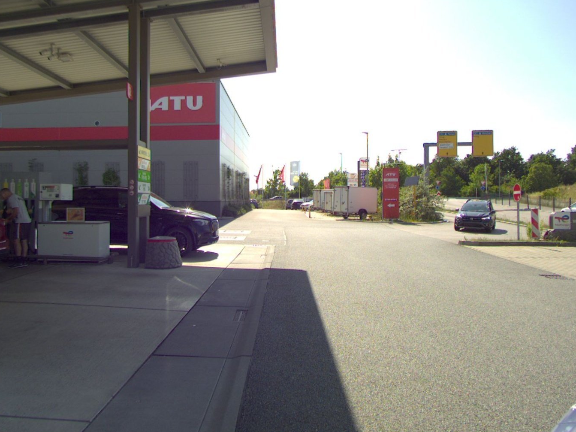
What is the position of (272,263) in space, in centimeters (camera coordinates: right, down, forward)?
(-39, 106, 1011)

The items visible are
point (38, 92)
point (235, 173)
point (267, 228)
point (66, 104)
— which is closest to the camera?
point (38, 92)

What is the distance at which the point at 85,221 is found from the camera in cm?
933

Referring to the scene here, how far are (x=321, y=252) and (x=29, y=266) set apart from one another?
7522 millimetres

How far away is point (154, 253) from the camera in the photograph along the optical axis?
29.1 feet

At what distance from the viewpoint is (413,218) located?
3017cm

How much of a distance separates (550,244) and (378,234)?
600 cm

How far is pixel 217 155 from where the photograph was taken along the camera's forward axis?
2873 centimetres

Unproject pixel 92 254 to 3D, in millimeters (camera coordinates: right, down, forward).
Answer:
(-4341, 828, 9099)

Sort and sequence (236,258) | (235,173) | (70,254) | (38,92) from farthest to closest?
(235,173)
(38,92)
(236,258)
(70,254)

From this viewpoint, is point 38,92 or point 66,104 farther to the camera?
point 66,104

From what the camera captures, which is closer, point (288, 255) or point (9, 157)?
point (288, 255)

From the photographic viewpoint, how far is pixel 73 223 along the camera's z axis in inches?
356

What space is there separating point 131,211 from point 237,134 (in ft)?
105

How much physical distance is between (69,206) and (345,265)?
6.52 metres

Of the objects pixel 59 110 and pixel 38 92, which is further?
pixel 59 110

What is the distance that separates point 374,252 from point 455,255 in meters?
2.16

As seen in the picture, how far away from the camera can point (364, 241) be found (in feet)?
52.5

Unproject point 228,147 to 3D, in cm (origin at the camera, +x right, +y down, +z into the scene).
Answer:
(-472, -522, 3340)

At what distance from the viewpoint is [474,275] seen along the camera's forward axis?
367 inches

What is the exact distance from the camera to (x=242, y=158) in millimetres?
43710

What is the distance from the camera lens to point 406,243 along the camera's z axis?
51.2ft

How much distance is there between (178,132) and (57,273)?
21917 mm
